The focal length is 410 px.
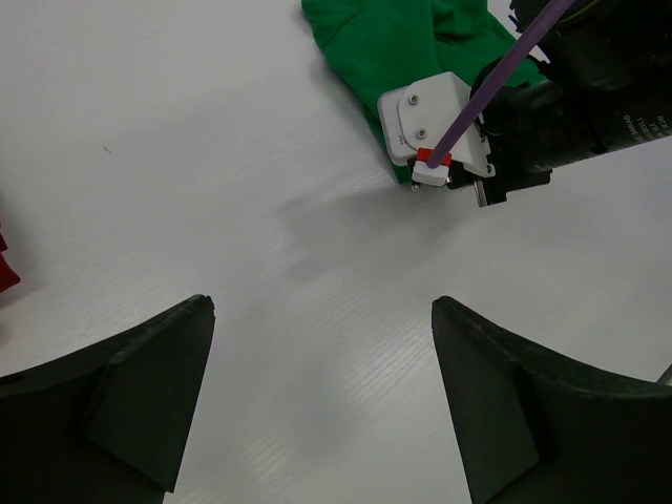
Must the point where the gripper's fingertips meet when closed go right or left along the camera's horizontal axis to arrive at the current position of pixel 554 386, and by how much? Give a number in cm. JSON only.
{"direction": "right", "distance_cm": 4.2}

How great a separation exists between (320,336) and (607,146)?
0.232 meters

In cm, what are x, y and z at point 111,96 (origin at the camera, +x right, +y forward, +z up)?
(-17.4, 31.2, 12.4)

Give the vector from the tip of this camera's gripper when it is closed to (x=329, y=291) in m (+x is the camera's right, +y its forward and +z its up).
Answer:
(-0.002, 0.189, -0.011)

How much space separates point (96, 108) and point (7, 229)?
0.107 m

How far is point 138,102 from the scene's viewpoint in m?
0.318

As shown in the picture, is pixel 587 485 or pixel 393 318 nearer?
pixel 587 485

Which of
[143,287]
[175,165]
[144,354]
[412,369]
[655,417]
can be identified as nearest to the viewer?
[655,417]

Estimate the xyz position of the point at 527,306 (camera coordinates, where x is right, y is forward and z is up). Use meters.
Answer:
(0.186, 0.403, -0.047)

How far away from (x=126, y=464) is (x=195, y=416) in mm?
214

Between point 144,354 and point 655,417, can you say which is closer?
point 655,417

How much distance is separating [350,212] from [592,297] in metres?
0.284

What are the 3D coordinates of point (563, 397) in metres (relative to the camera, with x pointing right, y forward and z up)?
(0.035, 0.064, -0.022)

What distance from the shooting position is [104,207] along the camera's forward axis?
29.5 cm

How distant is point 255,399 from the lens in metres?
0.302

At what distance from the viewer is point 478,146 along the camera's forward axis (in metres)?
0.257

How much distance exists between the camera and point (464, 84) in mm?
246

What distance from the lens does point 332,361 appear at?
12.86 inches

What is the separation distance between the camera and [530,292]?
40.8 cm

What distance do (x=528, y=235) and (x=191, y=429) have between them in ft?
1.177

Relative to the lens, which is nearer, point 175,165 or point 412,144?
point 412,144

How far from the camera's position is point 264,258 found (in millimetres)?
326

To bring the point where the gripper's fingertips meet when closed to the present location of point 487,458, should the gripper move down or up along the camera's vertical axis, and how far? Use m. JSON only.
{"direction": "down", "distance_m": 0.032}

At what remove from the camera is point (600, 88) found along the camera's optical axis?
0.690 ft

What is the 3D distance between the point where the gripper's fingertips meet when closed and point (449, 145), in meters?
0.115

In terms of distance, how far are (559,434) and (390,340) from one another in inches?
11.21

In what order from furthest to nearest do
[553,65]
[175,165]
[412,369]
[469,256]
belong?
1. [469,256]
2. [412,369]
3. [175,165]
4. [553,65]
